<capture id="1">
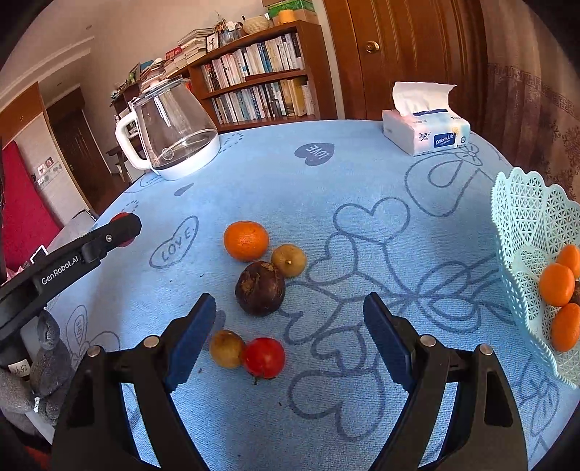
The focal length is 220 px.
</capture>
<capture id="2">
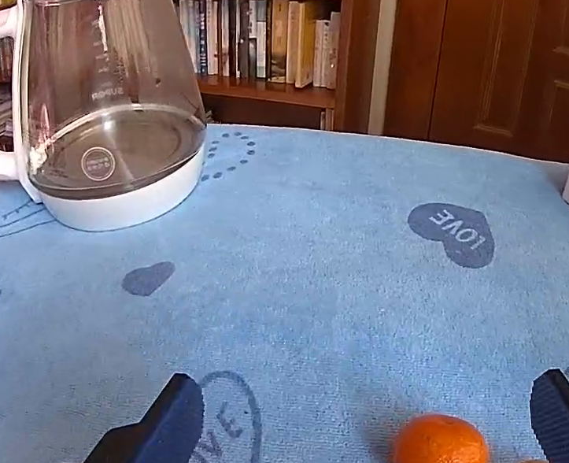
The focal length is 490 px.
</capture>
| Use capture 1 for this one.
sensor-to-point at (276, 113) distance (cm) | 113.0 |
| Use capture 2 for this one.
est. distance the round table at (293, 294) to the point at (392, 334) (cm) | 6.2 |
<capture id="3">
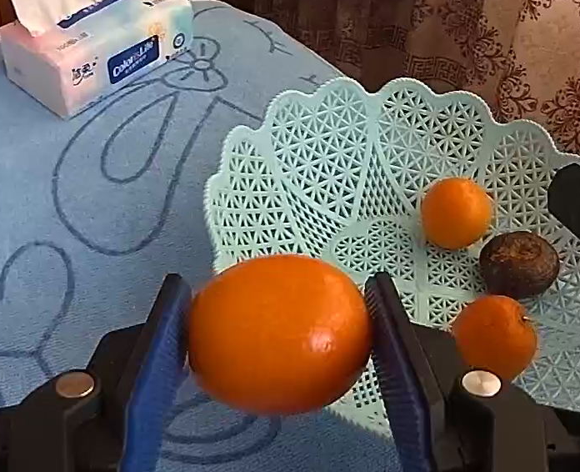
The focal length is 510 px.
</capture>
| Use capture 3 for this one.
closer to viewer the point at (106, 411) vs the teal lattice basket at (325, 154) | point at (106, 411) |
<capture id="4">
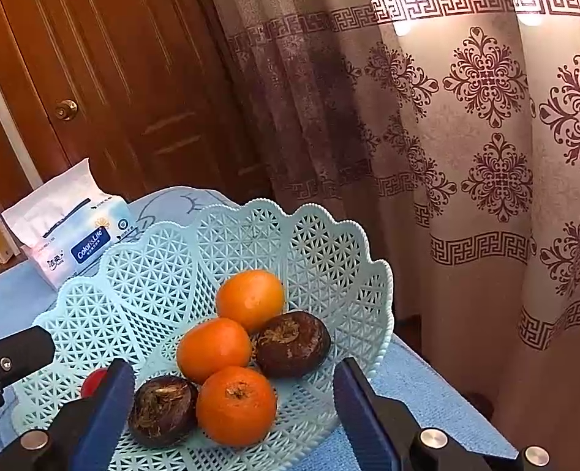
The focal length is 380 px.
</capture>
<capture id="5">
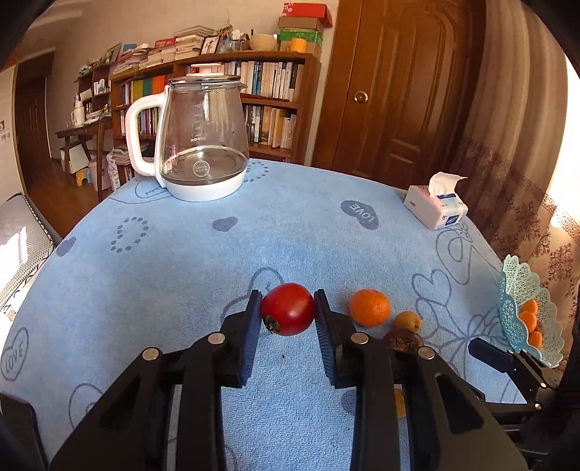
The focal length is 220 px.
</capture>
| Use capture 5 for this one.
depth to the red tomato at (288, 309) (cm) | 10.4 |
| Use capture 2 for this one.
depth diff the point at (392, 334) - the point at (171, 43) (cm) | -7.4 |
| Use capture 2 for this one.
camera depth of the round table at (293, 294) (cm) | 28.2 |
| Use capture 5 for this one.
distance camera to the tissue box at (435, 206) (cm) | 33.1 |
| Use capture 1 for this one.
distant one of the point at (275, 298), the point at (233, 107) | point at (233, 107) |
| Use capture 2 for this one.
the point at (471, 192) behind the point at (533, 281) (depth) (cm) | 9.3 |
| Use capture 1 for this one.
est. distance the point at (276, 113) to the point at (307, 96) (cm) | 24.8 |
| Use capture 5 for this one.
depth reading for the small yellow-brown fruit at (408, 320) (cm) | 18.0 |
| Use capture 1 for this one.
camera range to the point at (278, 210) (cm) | 23.8 |
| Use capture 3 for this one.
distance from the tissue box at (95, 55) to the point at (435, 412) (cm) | 30.9 |
